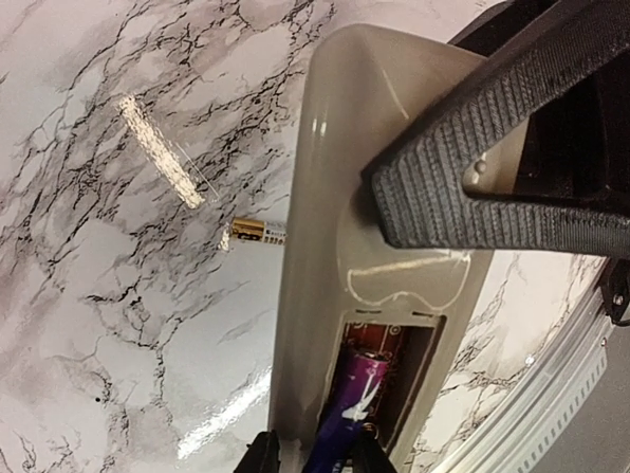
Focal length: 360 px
- Moving a pointer rightward across the image, is the gold-and-white battery located at <252, 230> reached after the dark blue-purple battery located at <364, 369>? Answer in JSON.
- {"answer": "no"}
- Panning a tight window horizontally from the gold-and-white battery located at <252, 230> toward the dark blue-purple battery located at <364, 369>: is that a pan to the right or left? Answer in JSON.
- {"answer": "right"}
- If a robot cleared objects in order of distance from the camera, farthest first, would the dark blue-purple battery located at <364, 369> be cleared before the gold-and-white battery located at <252, 230>? Answer in JSON.
- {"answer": "no"}
- Making a collage where they overlap and the real depth order is kept, which of the gold-and-white battery located at <252, 230> or the dark blue-purple battery located at <364, 369> goes in front? Answer in JSON.
- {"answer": "the dark blue-purple battery"}
